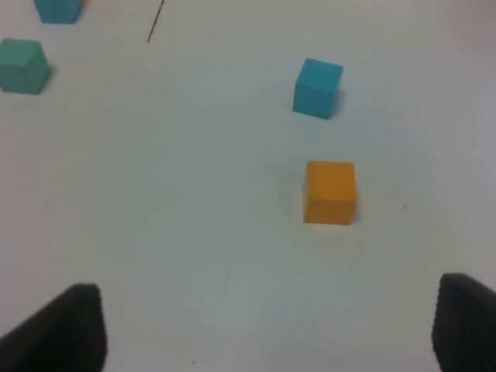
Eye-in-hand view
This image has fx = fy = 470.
### For a two-finger grasp, how wide is the blue cube at (318, 83) in inches?
1.7 inches

